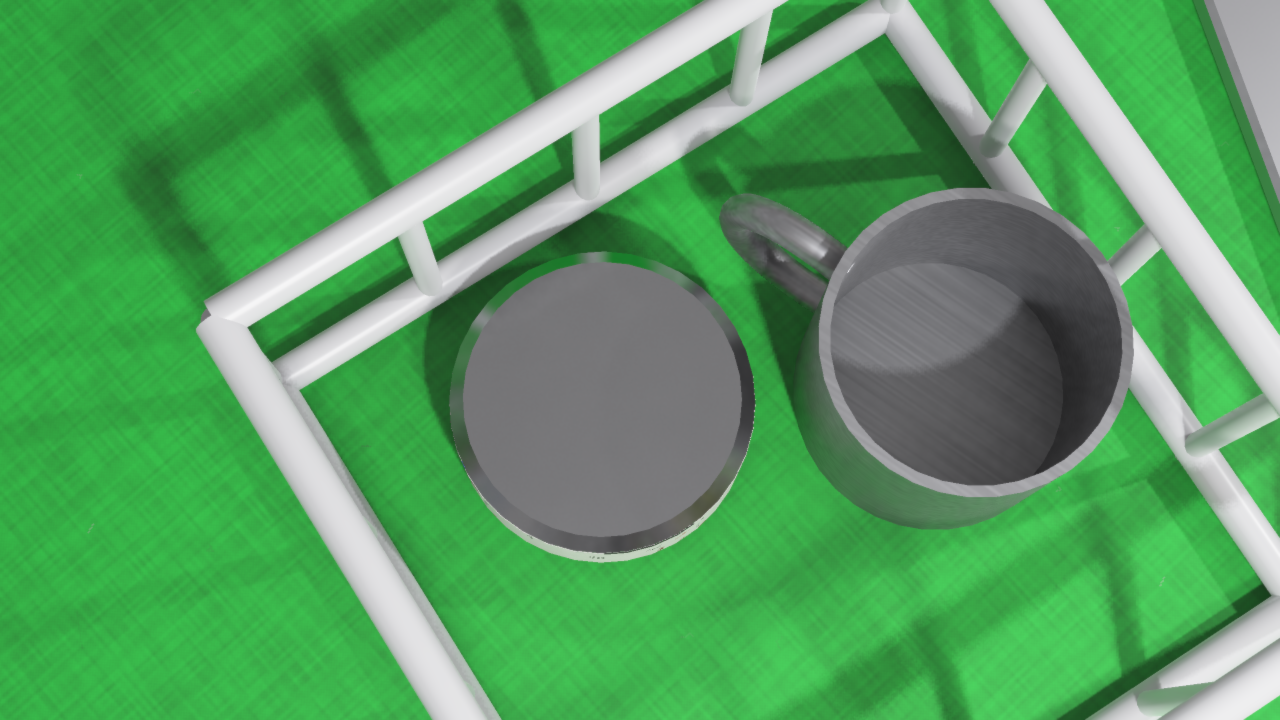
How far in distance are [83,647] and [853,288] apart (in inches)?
9.65

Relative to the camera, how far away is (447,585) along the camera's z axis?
60.3cm

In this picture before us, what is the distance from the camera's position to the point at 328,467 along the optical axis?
0.509m

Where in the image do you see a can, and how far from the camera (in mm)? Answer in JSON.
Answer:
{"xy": [602, 406], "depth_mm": 578}

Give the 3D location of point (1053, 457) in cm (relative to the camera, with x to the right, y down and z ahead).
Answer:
(11.6, 2.7, 58.8)

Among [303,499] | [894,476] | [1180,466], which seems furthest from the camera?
[1180,466]

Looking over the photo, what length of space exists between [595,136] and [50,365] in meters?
0.182

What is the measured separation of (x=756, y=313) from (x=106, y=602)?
206 millimetres

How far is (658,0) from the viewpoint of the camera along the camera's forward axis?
63.7 centimetres

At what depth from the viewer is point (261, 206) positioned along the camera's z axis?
2.045 ft

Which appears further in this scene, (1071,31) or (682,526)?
(1071,31)

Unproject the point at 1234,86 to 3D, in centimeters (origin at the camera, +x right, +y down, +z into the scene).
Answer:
(17.7, -8.2, 62.6)

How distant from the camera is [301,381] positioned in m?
0.603

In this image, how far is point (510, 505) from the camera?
1.880 ft

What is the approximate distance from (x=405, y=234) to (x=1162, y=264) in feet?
0.764

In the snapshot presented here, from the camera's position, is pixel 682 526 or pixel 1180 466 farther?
pixel 1180 466

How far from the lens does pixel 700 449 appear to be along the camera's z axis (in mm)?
576

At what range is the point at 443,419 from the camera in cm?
61.2
